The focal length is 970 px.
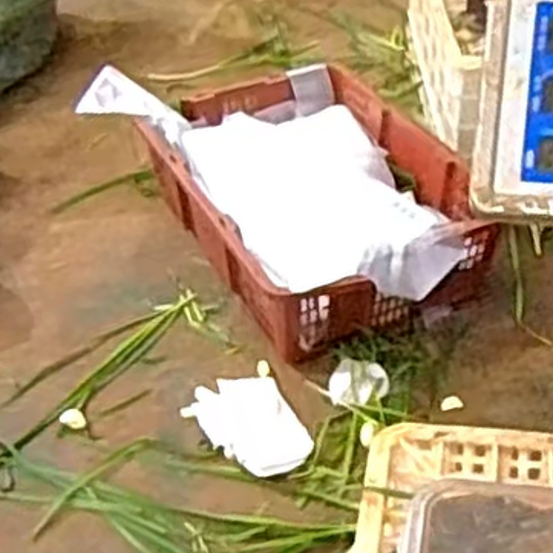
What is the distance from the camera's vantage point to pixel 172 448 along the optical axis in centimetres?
105.3

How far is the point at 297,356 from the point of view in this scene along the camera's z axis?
3.643 ft

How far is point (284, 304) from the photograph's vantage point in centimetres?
108.8

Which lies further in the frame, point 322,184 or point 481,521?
point 322,184

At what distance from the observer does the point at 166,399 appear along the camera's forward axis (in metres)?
1.11

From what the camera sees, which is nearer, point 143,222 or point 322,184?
point 322,184

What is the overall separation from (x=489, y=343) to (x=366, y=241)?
0.20 meters

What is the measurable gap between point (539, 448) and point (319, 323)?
361mm

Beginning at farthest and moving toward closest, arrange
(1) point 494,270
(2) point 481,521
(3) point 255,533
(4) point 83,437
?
1. (1) point 494,270
2. (4) point 83,437
3. (3) point 255,533
4. (2) point 481,521

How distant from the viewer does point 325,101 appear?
1.41 metres

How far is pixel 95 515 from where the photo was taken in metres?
0.99

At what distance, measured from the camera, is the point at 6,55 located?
5.429 feet

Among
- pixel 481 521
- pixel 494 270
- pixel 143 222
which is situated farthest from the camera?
pixel 143 222

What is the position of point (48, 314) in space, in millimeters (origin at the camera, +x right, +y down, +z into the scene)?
(-294, 50, 1247)

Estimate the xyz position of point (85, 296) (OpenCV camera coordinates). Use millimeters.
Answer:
(-250, 27, 1268)

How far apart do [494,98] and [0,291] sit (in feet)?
2.83

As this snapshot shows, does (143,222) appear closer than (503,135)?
No

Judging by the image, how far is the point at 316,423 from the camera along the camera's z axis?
1.07m

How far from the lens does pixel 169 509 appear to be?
38.97 inches

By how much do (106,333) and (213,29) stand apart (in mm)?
821

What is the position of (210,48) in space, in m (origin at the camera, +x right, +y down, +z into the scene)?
(-0.118, -0.406, 1.770)

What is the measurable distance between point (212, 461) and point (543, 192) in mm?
565

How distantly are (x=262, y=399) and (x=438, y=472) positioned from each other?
0.33 meters
